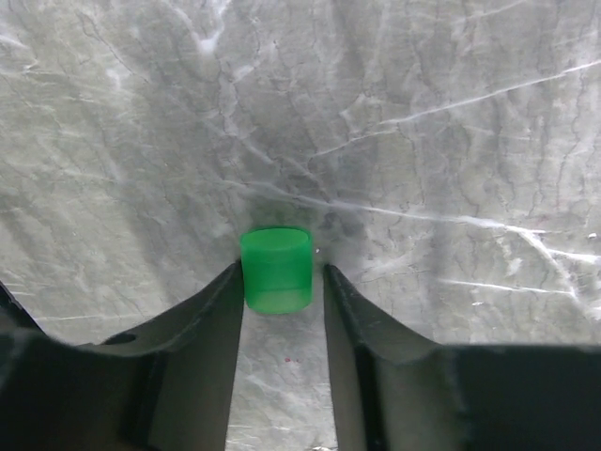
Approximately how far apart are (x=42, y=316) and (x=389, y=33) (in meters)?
0.187

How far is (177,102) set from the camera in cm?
11.3

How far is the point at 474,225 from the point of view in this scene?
0.138 m

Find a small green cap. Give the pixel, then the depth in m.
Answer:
[275,270], 0.134 m

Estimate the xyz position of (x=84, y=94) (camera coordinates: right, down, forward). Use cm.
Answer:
(-6.6, -4.1, 11.2)

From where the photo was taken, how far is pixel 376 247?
0.472ft

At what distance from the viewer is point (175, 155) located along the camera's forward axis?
123 millimetres

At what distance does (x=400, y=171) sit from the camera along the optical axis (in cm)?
12.6

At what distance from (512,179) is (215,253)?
0.369ft

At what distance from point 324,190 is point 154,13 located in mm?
73

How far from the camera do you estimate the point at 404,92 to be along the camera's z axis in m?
0.111

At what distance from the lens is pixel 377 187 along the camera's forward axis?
12.9cm

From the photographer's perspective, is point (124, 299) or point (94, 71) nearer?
point (94, 71)

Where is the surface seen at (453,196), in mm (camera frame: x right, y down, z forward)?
(55, -11, 131)

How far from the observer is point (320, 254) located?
0.146 m

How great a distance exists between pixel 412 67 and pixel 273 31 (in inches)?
1.62

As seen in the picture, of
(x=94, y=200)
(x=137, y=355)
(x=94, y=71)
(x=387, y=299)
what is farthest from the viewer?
(x=387, y=299)

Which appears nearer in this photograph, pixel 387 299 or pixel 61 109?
pixel 61 109
